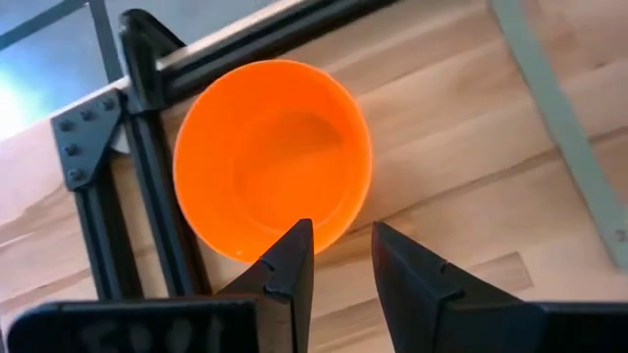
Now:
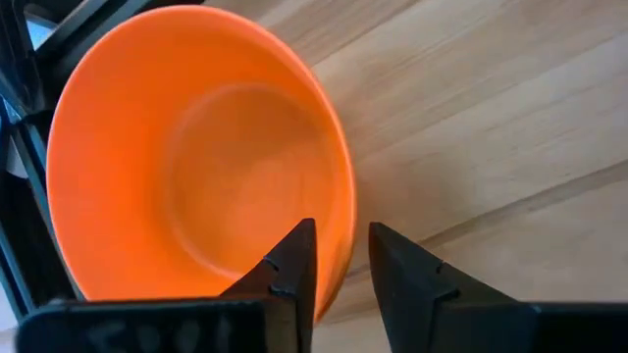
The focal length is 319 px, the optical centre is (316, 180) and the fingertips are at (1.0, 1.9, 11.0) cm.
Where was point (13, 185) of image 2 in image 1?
[112, 157]
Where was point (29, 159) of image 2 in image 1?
[134, 140]
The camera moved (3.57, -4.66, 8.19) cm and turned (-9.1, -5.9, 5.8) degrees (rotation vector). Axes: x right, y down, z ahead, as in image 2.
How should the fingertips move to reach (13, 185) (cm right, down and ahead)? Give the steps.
Match in image 1: (112, 157)
Lens distortion: small
Corrected for the turn = (112, 157) rotated by (9.1, 5.9, -5.8) degrees = (149, 127)
Shift in x = 149 − 13 = 136 px
Pixels from centre = 149 − 316 = -167 px
Depth = (focal length × move right − pixels from centre × move ahead) / shift = (319 × 3.57 − (-167) × 8.19) / 136 = (1138.83 − (-1367.73)) / 136 = 2506.56 / 136 = 18.4 cm
Right of the camera ≈ -17.7 cm
Down from the camera ≈ 0.3 cm
Offset = (right, down, depth) − fingertips = (-17.7, 0.3, 18.4) − (1.0, 1.9, 11.0) = (-18.7, -1.6, 7.4) cm
Between the fingers? no
